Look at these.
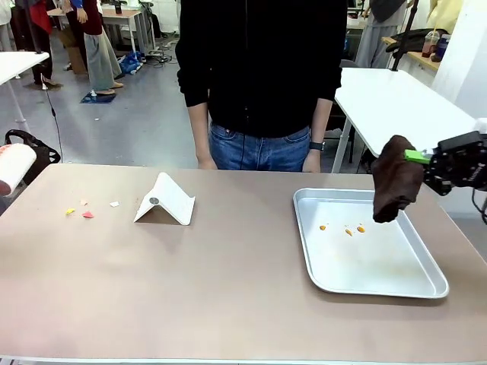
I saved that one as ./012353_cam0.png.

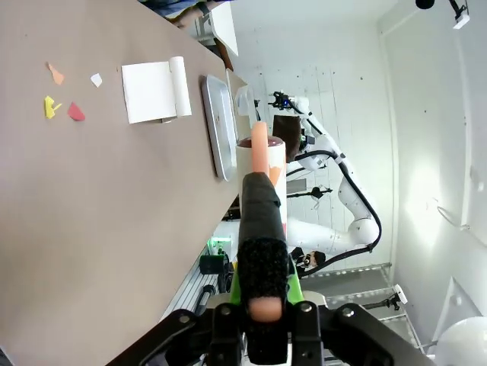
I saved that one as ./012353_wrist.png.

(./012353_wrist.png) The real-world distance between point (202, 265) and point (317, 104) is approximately 3.29 m.
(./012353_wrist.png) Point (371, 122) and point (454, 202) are 1.88 m apart.
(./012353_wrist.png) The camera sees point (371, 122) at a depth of 3.61 m.
